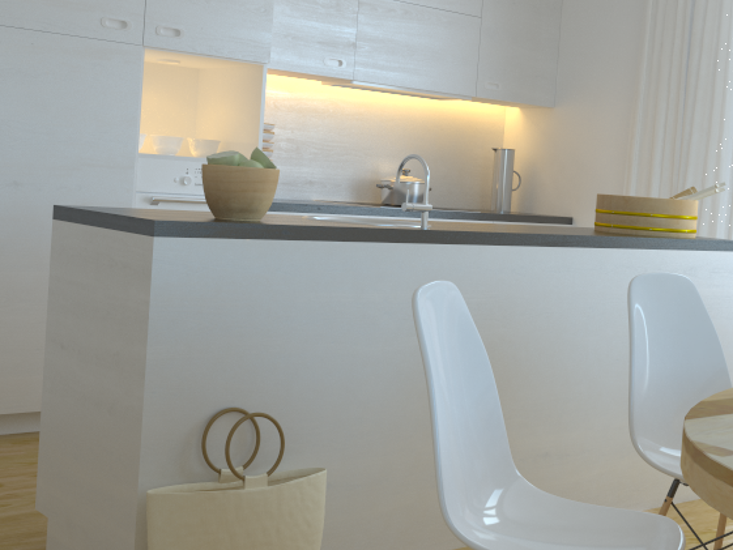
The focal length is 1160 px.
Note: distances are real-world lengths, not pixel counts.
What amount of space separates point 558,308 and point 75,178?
2.01 metres

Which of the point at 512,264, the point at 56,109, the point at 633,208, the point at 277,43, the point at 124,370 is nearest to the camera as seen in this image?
the point at 124,370

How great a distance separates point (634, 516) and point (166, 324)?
1208mm

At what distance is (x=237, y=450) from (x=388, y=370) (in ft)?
1.67

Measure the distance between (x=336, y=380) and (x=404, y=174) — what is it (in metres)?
3.04

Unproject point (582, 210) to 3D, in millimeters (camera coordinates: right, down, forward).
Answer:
(1171, -347, 6217)

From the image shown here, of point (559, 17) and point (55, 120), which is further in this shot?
point (559, 17)

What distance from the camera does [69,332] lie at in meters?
3.14

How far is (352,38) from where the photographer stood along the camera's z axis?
550cm

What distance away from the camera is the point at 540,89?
248 inches

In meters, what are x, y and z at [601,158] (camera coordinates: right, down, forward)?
(1.26, -0.62, 6.11)

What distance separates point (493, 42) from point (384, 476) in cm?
336

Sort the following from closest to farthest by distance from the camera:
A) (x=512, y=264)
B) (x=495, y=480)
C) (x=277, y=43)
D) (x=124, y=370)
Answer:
(x=495, y=480), (x=124, y=370), (x=512, y=264), (x=277, y=43)

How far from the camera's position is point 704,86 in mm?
5474

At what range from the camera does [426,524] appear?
3401 millimetres

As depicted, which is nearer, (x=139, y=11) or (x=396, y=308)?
(x=396, y=308)

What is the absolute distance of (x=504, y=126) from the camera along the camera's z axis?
6.69 m

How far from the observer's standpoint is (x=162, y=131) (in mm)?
5374

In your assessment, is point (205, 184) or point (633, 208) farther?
point (633, 208)

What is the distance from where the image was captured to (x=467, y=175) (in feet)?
21.5

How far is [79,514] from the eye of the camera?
3.08m

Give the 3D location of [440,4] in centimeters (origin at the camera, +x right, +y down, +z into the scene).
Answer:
(38, -137, 580)

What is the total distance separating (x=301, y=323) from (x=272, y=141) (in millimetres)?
2823
